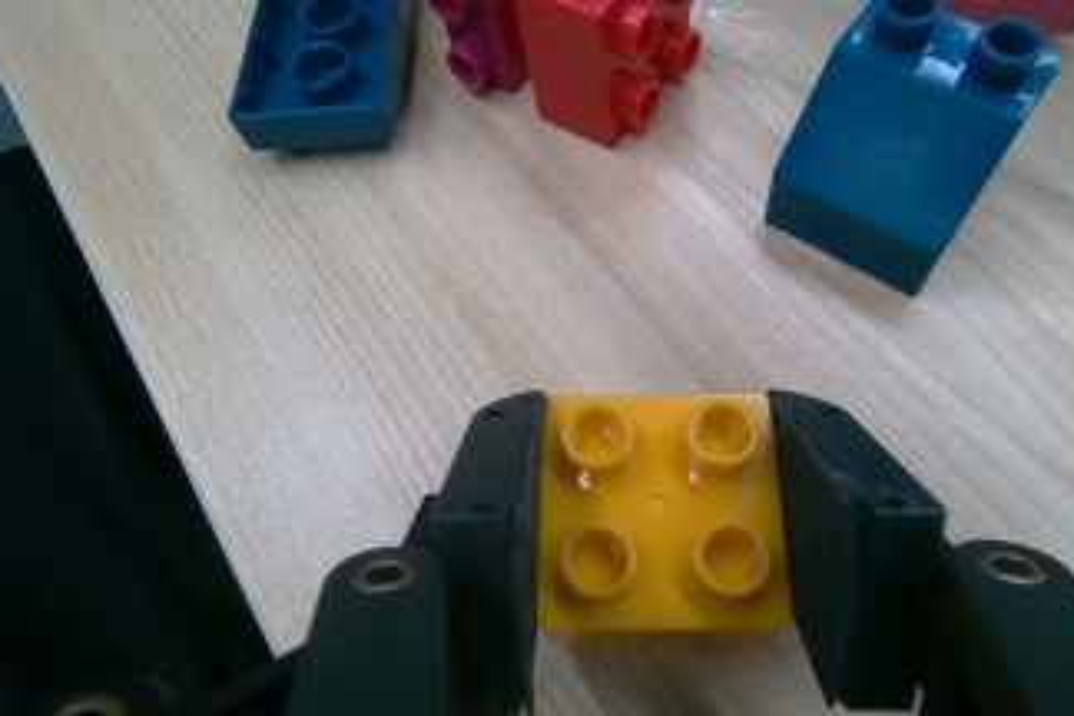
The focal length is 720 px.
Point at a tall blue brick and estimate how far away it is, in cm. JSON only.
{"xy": [906, 150], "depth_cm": 11.5}
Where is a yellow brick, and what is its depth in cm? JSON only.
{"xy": [664, 515], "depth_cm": 8.6}
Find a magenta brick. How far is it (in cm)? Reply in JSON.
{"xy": [478, 41], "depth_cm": 14.6}
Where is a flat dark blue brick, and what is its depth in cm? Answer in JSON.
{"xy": [316, 77], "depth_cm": 15.4}
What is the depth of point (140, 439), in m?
0.208
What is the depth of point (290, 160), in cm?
15.5
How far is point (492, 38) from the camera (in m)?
0.144
